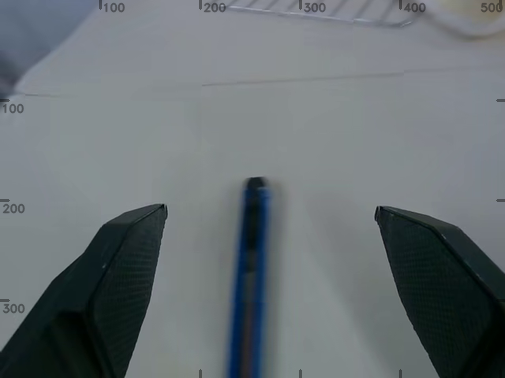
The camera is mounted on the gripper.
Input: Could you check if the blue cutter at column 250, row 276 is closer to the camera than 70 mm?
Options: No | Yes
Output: No
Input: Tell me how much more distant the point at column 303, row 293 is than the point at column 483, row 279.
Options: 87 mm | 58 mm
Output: 87 mm
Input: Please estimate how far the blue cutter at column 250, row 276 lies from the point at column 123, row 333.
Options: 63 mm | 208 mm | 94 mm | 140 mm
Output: 94 mm
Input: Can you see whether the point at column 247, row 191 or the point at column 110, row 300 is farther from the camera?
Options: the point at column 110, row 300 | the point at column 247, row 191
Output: the point at column 247, row 191
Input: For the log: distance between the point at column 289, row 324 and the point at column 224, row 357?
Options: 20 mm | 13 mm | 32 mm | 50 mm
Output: 32 mm
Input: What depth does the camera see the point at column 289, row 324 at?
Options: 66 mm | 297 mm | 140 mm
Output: 140 mm
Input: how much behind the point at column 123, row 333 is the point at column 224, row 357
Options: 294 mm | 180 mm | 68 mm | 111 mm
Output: 68 mm
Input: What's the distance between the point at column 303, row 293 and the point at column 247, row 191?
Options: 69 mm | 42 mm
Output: 69 mm
